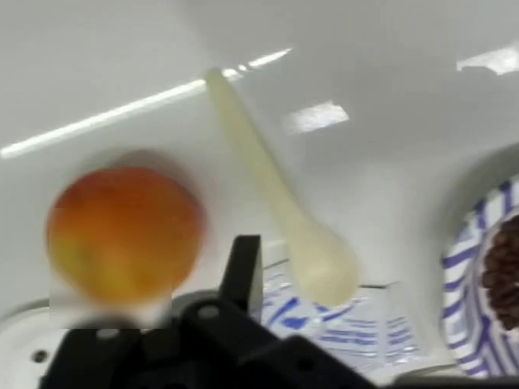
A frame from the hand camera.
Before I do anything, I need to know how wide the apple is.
3.0 in

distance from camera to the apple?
10.7 in

